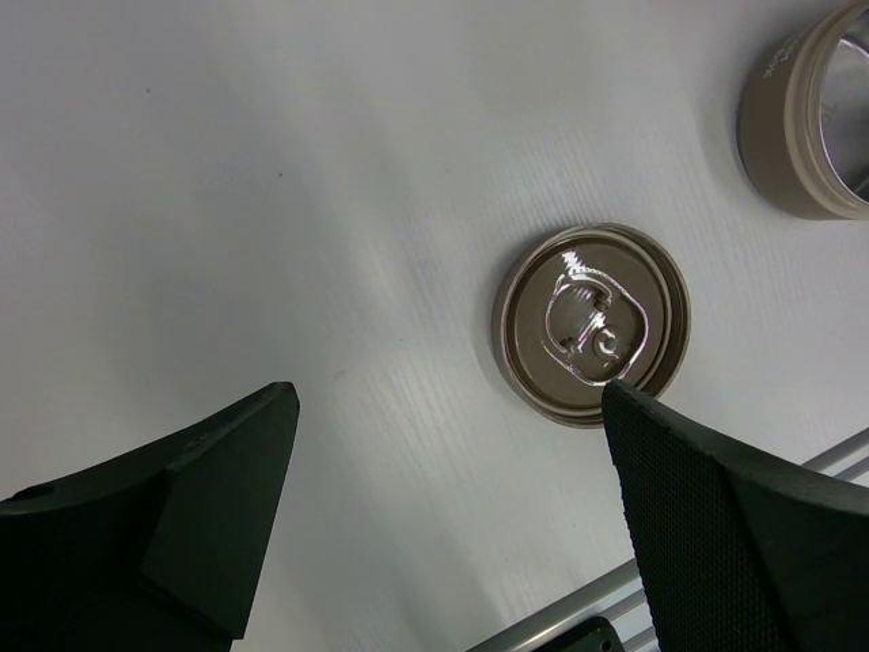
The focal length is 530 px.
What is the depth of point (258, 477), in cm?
12.1
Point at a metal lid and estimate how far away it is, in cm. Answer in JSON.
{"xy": [592, 311], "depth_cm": 30.4}
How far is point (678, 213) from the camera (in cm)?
31.3
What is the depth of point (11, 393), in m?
0.252
